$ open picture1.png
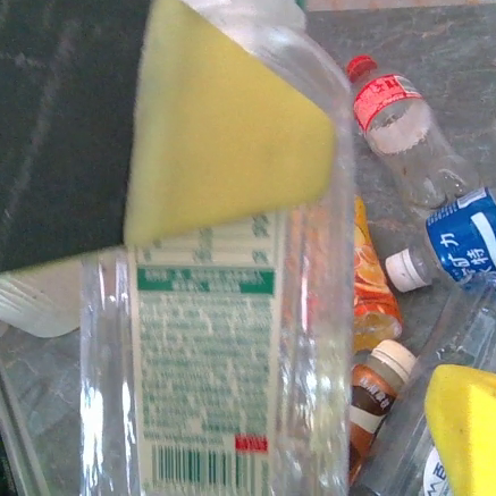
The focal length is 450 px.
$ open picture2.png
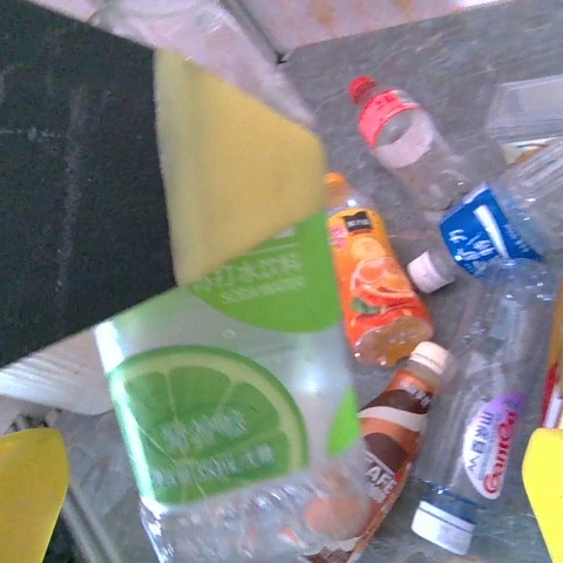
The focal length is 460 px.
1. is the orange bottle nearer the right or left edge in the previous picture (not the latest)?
Right
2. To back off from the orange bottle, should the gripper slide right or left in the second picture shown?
Left
